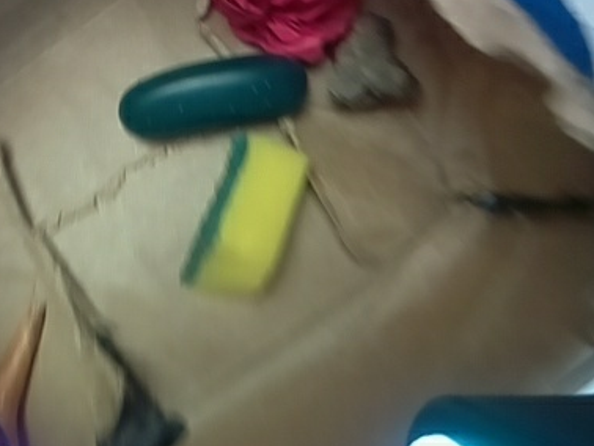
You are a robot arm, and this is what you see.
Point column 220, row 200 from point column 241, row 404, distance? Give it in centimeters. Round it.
around 9 cm
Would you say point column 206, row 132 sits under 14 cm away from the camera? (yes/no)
no
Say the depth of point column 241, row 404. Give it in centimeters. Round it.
around 21 cm
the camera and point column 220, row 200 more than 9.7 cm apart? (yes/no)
yes
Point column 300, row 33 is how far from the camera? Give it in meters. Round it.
around 0.20 m
